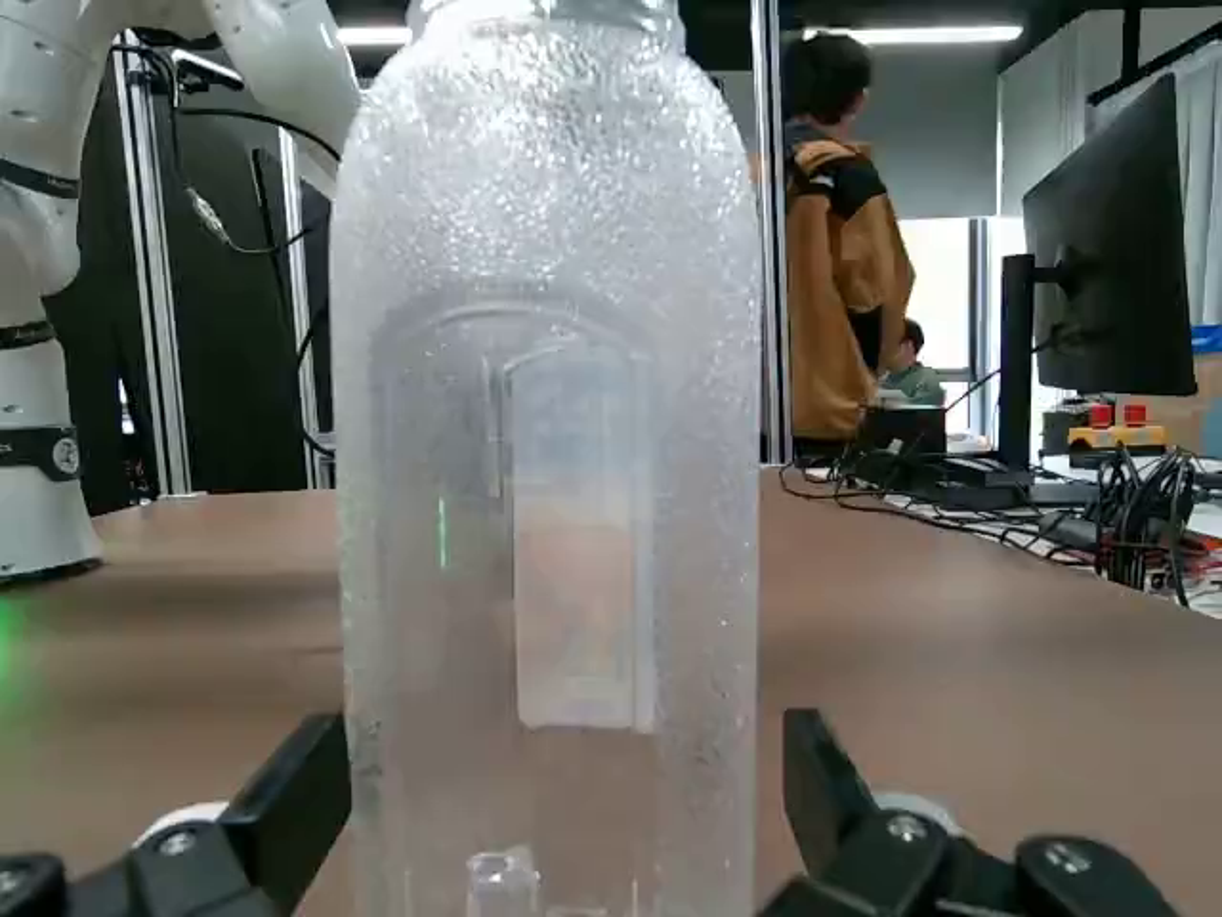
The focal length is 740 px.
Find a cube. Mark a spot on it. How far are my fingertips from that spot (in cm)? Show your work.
Where the fingertips would meet: at (572, 721), depth ~ 15.6 cm
Cube: at (503, 885), depth ~ 13.2 cm
Forward = object depth - fingertip depth = 13.2 - 15.6 = -2.4 cm
Right of the fingertips ~ -1.1 cm
Down from the fingertips ~ 2.1 cm
Total distance = sqrt(forward**2 + right**2 + down**2) = sqrt((-2.4)**2 + (-1.1)**2 + 2.1**2) = 3.4 cm
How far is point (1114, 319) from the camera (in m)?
0.85
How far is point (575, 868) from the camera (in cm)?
13.3
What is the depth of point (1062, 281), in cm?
98.1
